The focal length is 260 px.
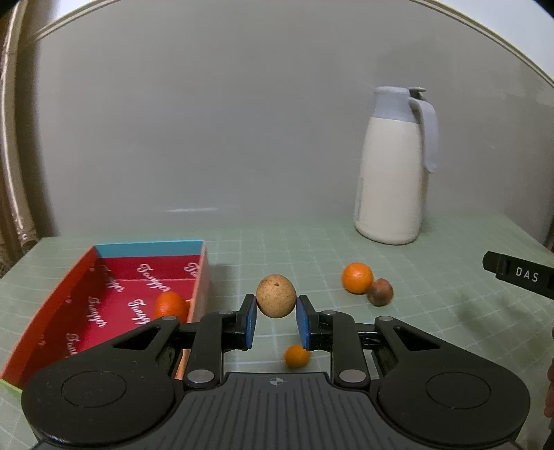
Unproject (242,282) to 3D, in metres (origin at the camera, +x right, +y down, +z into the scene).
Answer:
(-0.046, 0.056, 0.324)

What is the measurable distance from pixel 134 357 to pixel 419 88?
0.430 meters

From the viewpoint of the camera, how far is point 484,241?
1.387 feet

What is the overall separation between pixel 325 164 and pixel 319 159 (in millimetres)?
17

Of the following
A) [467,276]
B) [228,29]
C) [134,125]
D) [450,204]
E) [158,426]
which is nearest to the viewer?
[158,426]

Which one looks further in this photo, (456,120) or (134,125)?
(456,120)

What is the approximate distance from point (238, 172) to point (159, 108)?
203mm

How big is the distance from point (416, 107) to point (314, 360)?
357mm

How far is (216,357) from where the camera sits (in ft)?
0.227

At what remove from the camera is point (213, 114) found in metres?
0.422

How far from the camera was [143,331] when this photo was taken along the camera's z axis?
8.1 centimetres

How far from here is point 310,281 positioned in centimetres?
32.8

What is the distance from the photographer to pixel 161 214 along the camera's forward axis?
1.616 ft

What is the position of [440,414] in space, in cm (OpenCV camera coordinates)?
(3.7, 4.0, 4.0)

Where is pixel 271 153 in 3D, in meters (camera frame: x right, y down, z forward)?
(-0.012, -0.162, 0.463)

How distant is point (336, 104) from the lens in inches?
16.91

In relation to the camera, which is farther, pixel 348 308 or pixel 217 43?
pixel 217 43

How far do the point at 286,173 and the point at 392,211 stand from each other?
0.210m

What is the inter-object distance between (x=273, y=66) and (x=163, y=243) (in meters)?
0.358

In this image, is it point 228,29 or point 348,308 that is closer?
point 348,308

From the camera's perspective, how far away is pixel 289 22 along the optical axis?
13.76 inches

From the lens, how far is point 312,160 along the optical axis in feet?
1.556

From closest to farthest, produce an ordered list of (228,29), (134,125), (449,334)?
(449,334) < (228,29) < (134,125)
